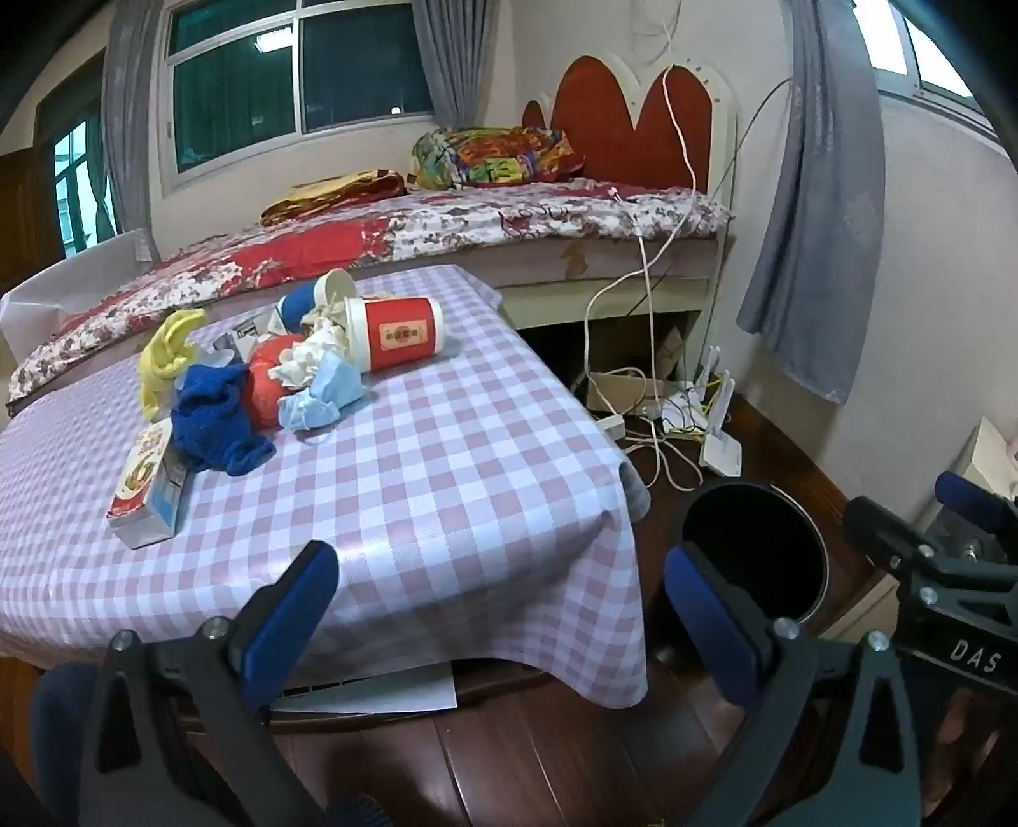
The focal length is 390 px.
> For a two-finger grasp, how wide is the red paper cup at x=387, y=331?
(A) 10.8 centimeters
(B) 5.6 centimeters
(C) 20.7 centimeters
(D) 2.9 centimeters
B
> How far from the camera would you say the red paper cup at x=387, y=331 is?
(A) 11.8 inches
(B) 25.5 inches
A
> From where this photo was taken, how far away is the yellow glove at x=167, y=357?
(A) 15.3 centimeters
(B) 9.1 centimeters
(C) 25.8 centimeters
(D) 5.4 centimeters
C
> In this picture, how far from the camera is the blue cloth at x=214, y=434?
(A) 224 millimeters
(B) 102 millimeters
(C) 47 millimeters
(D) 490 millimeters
A
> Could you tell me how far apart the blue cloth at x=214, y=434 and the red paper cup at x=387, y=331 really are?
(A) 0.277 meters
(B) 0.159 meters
B
